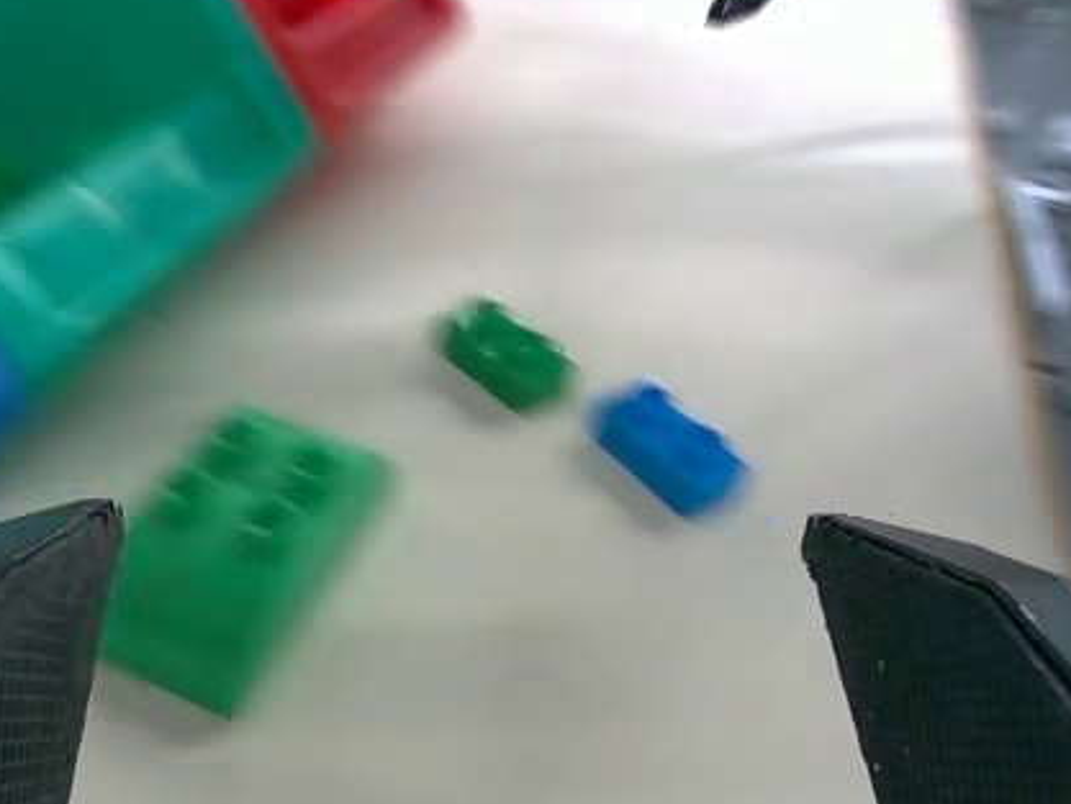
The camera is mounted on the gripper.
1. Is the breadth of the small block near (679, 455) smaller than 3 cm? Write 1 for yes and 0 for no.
1
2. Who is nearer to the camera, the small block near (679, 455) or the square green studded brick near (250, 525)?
the square green studded brick
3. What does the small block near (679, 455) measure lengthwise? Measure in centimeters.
approx. 3.3 cm
